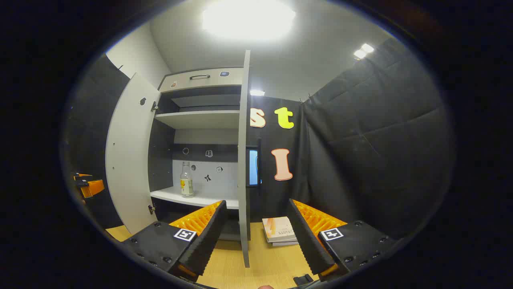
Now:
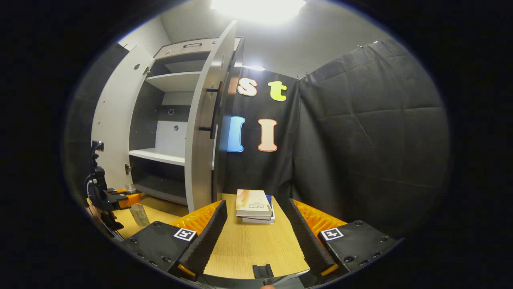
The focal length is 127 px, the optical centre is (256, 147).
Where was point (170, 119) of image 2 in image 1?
[186, 159]
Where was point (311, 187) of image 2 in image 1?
[331, 207]
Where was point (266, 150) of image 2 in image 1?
[282, 179]
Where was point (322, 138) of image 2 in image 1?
[335, 160]
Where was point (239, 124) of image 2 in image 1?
[255, 157]
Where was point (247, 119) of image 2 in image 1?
[260, 152]
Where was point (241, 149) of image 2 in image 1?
[260, 181]
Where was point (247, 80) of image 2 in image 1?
[254, 110]
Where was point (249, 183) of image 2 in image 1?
[271, 212]
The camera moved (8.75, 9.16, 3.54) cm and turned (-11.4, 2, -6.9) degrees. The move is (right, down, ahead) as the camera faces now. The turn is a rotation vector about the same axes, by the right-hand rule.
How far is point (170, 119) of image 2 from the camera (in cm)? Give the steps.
Same point in image 1: (186, 159)
Lens distortion: too large to triangulate
Depth ≈ 72.7 cm
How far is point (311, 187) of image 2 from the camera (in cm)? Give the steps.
Same point in image 1: (331, 207)
Lens distortion: too large to triangulate
Depth ≈ 87.3 cm
